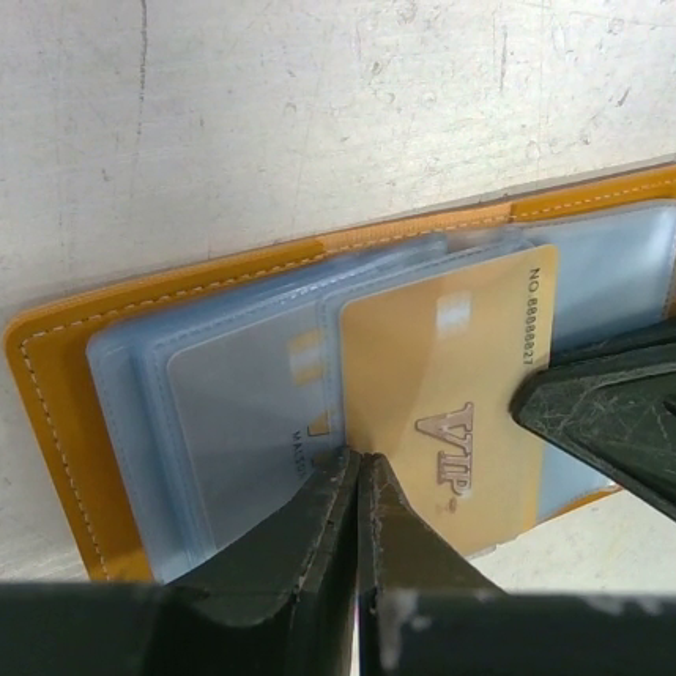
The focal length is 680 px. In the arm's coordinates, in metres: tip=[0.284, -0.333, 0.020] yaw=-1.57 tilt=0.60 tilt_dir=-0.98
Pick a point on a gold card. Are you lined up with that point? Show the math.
Gold card: at (446, 338)
Where the gripper would land, going straight down: (331, 432)
Error right in the picture ≈ 0.024 m
Error up in the picture ≈ 0.023 m
Picture right, in the arm's axes = (cos(yaw), sin(yaw)) = (cos(-1.57), sin(-1.57)) = (0.001, -1.000)
Picture up, in the arm's axes = (-sin(yaw), cos(yaw)) = (1.000, 0.001)
Move = error right · picture right + error up · picture up = 0.024 · (0.001, -1.000) + 0.023 · (1.000, 0.001) = (0.023, -0.024) m
New position = tip + move = (0.284, -0.333) + (0.023, -0.024) = (0.307, -0.357) m
Distance to move = √(0.023² + (-0.024)²) = 0.033 m
Lined up (within 0.02 m)? 0.033 ≥ 0.02, so no
